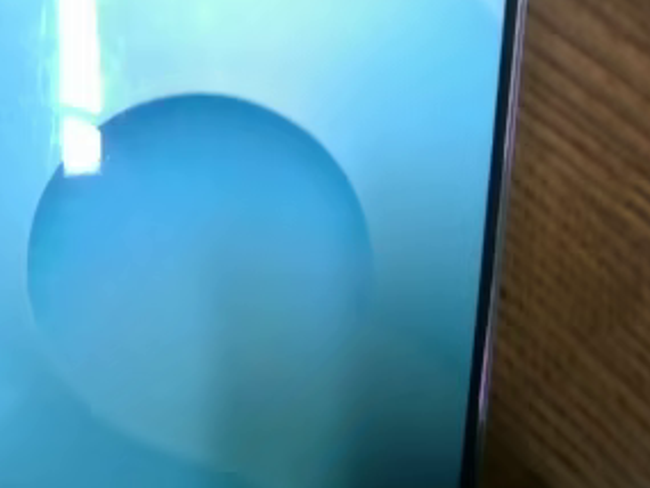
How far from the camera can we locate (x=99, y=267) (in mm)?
88

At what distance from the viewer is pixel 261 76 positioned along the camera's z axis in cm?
8.9

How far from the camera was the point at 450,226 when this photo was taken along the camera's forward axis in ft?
0.303

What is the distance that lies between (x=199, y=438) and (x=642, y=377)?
61mm

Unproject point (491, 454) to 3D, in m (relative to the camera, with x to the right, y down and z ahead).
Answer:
(0.022, 0.029, 0.102)

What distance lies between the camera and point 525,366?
0.103 m

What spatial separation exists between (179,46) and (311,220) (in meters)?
0.026

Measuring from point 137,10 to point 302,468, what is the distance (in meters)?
0.059

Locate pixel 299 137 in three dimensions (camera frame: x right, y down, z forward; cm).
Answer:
(-0.3, -1.3, 9.0)

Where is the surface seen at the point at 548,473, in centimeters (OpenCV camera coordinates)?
(3.0, 3.2, 10.3)

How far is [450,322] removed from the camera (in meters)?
0.093

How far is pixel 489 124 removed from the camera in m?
0.093

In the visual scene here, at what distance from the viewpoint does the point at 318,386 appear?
9.1 cm

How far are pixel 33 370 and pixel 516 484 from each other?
6.6cm

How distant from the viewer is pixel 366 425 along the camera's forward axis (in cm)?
9.2

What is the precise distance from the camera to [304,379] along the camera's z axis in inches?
3.57

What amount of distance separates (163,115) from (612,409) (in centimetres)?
7.1
